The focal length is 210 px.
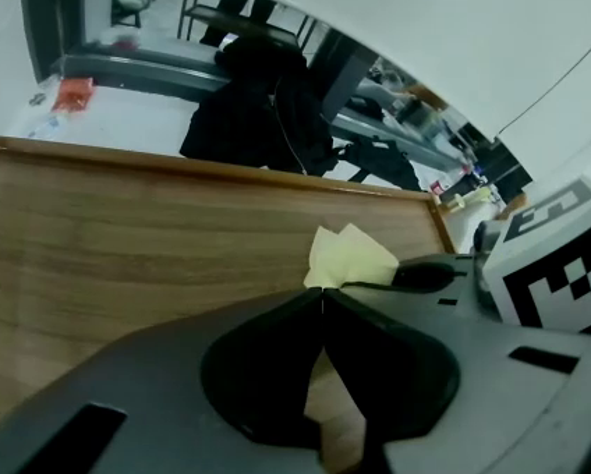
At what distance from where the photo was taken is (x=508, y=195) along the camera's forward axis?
1.533 meters

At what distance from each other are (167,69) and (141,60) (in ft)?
0.334

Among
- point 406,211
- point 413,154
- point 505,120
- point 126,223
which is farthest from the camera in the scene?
point 413,154

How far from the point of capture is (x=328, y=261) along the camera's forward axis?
0.189m

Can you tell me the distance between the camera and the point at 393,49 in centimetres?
33.9

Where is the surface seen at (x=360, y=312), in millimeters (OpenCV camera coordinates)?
(25, 31, 83)

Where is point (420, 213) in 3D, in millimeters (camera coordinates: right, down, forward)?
(187, -29, 285)

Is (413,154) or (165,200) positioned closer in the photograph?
(165,200)

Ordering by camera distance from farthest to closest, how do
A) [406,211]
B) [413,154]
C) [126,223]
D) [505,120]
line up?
[413,154] > [505,120] > [406,211] > [126,223]

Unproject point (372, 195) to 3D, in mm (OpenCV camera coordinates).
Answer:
(98, -50, 252)

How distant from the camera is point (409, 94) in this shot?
0.955m

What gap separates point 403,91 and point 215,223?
1.351 meters

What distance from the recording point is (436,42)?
12.14 inches

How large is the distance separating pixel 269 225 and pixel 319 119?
49.2 centimetres

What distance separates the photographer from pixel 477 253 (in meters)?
0.118

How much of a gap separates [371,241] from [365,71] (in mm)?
529

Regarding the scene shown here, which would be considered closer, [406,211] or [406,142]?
[406,211]

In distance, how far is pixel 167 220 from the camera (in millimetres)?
155

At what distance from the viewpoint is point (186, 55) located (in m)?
0.548

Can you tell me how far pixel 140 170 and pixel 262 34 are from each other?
1.225m

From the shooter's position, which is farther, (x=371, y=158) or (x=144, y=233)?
(x=371, y=158)

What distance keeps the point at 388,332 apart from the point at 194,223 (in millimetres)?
152

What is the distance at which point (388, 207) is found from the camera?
25.9cm
